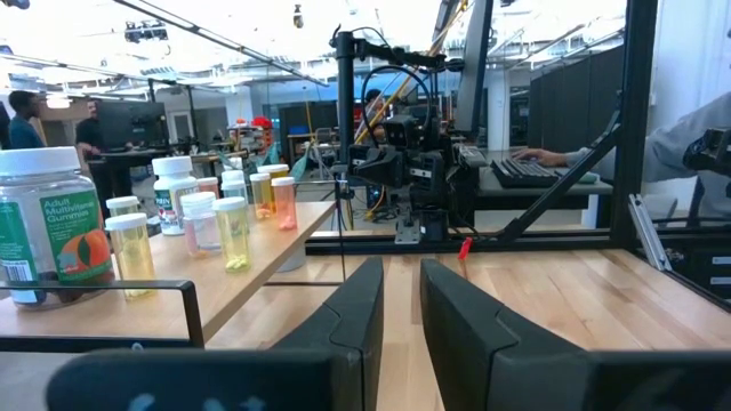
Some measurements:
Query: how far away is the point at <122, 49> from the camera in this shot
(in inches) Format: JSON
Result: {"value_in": 139.6}
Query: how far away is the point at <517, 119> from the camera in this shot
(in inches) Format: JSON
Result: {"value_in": 127.9}
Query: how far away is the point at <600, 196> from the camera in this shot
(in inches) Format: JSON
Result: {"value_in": 28.1}
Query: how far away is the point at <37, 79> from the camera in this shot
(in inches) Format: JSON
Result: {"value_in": 136.5}
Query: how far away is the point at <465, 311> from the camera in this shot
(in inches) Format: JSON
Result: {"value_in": 2.8}
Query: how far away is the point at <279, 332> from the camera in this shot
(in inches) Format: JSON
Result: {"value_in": 15.9}
